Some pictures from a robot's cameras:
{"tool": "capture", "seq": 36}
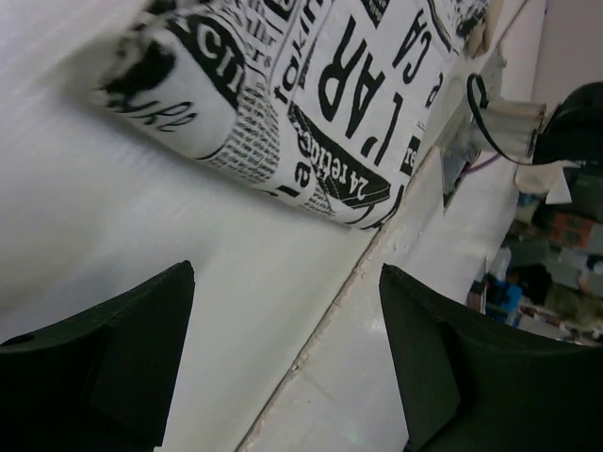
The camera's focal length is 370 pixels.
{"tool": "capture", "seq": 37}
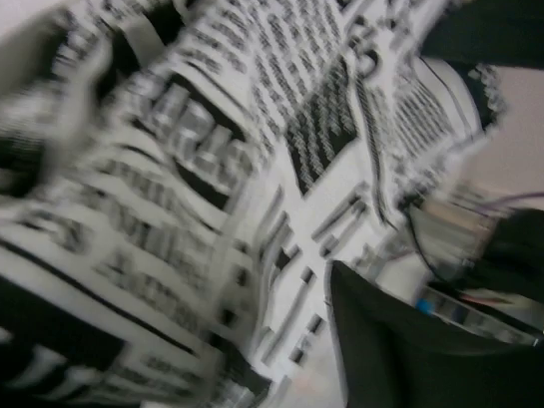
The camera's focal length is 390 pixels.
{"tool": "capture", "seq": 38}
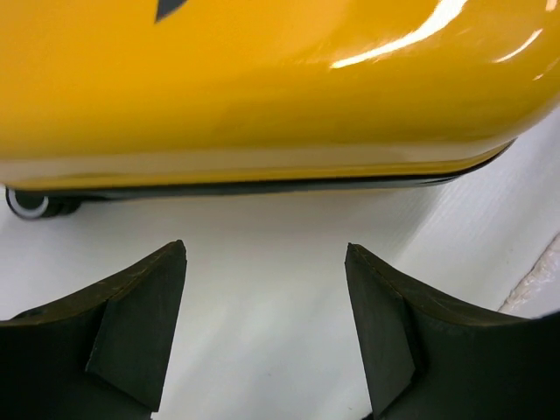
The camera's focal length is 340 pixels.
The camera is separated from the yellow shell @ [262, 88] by 150 mm.
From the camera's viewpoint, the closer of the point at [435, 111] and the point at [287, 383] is the point at [435, 111].
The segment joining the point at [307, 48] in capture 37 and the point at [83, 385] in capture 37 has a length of 141 mm.
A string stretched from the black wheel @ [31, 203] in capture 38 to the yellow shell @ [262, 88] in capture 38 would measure 336 mm.
